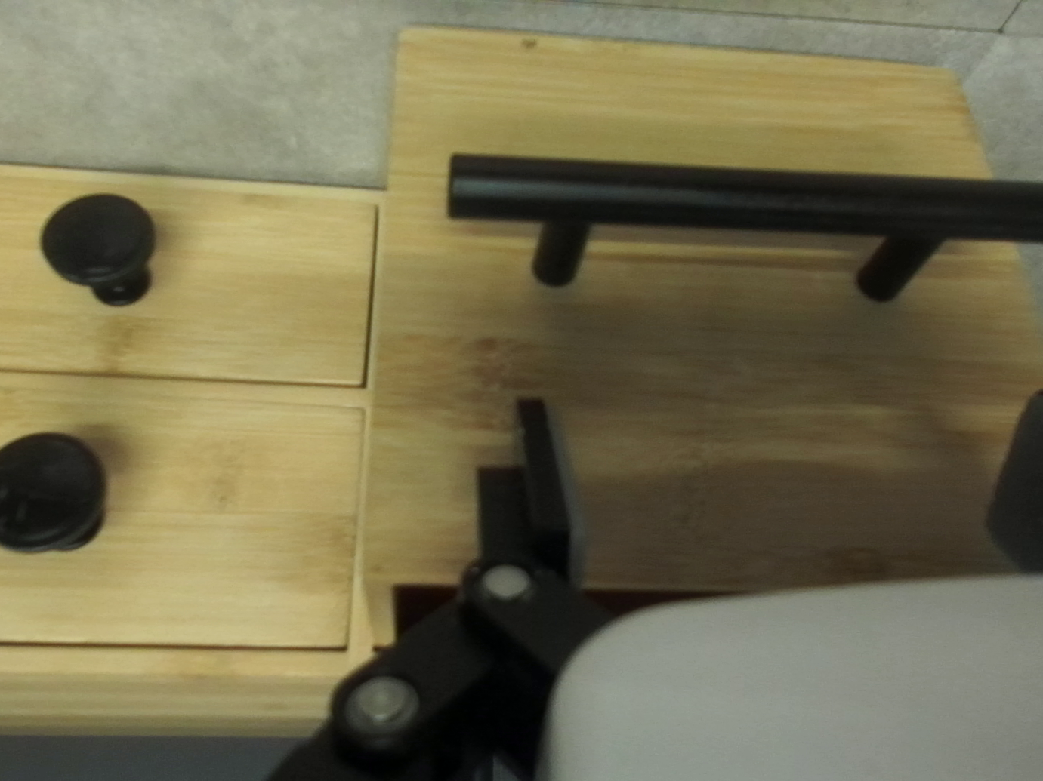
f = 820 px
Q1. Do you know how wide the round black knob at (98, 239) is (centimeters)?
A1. 3.0 centimeters

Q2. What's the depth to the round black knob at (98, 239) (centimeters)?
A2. 22.8 centimeters

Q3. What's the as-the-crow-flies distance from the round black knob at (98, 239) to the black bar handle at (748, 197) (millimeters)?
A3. 175 millimeters

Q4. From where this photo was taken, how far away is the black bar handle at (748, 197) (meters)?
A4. 0.153 meters

